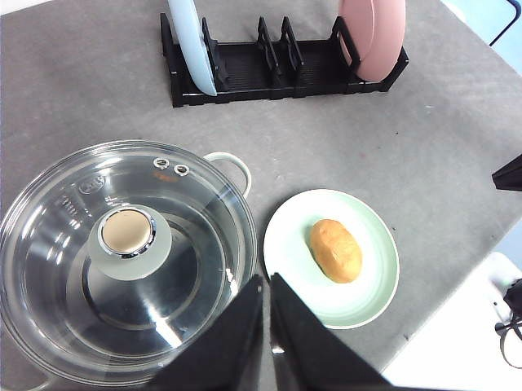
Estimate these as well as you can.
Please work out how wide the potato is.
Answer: about 0.066 m
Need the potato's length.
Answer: about 0.097 m
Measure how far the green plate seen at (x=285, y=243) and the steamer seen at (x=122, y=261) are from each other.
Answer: about 0.273 m
